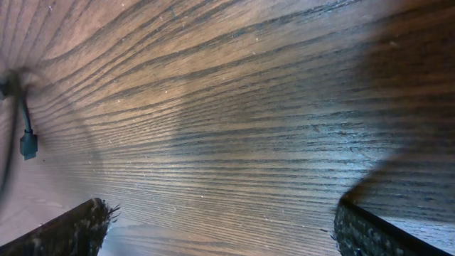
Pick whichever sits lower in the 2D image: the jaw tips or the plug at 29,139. the jaw tips
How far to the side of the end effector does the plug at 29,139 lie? left 21.6 centimetres
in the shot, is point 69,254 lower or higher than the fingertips lower
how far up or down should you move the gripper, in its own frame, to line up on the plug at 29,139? down 4.6 centimetres
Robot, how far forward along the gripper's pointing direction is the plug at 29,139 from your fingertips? about 14.8 centimetres
